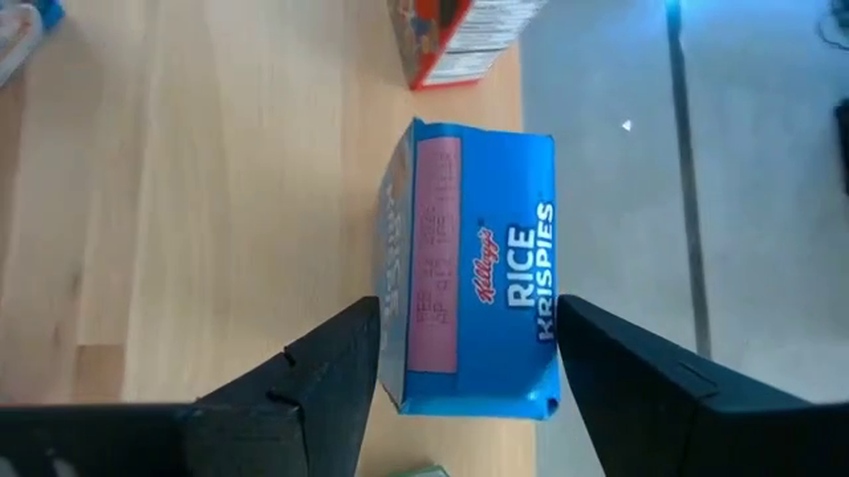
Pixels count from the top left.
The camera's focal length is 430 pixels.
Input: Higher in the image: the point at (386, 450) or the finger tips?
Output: The finger tips are higher in the image.
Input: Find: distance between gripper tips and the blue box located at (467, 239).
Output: My estimate: 20mm.
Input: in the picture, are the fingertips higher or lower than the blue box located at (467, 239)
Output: In the picture, the fingertips appear lower than the blue box located at (467, 239).
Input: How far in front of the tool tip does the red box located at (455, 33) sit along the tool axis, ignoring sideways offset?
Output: Roughly 110mm.
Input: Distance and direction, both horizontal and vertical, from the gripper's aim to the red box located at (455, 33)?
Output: 1mm to the left and 74mm up should do it.
